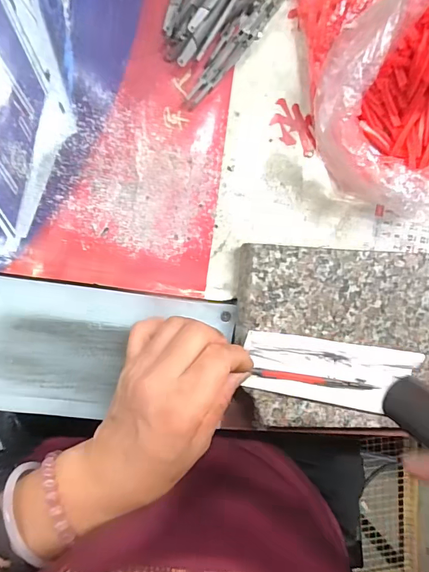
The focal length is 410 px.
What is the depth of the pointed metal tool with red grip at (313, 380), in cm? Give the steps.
Edges: (251, 372), (374, 387)
True size ~ 8.9 cm
Apparent size = sqrt((374 - 251)**2 + (387 - 372)**2) = 124 px
Distance from the camera = focal length * true size / apparent size = 410 * 8.9 / 124 = 29.4 cm
